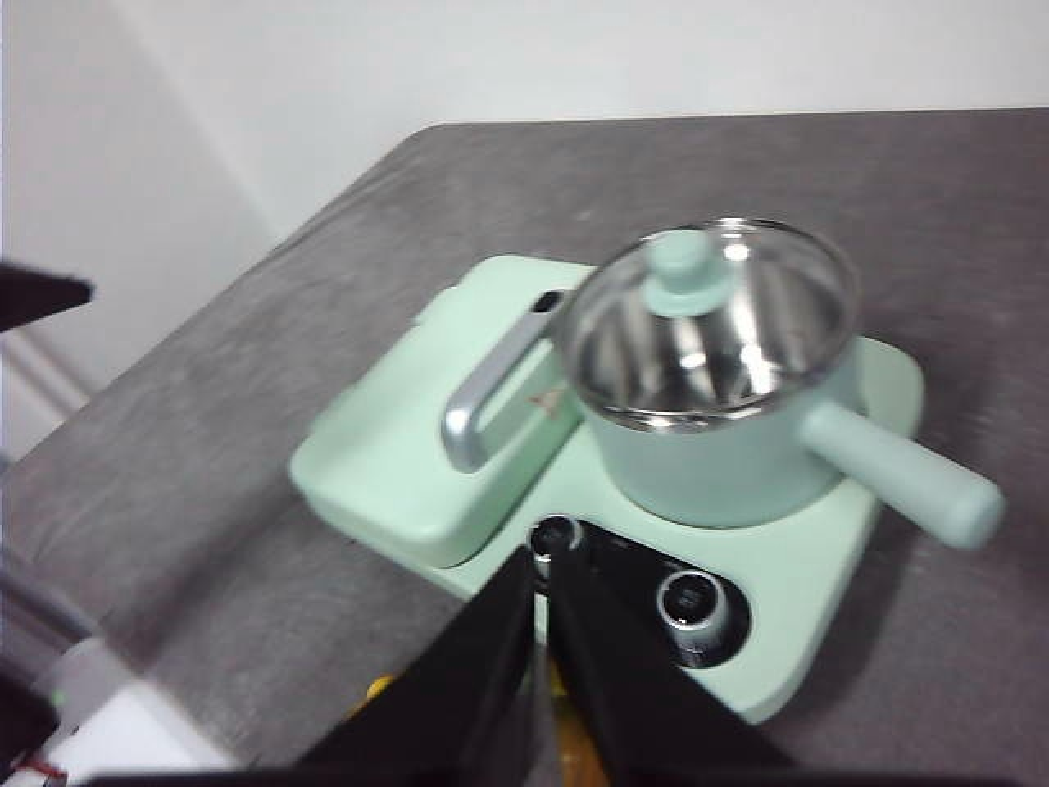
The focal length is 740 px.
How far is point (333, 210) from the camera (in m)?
1.02
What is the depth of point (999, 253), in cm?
54.8
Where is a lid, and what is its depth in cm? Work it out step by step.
Location: (718, 315)
Edges: (565, 367), (856, 277)
Size in pixels = √((856 - 565)² + (367 - 277)²) = 305 px
Real size ≈ 15.4 cm
Distance = focal length × real size / size in pixels = 740 × 15.4 / 305 = 37.4 cm
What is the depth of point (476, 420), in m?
0.43
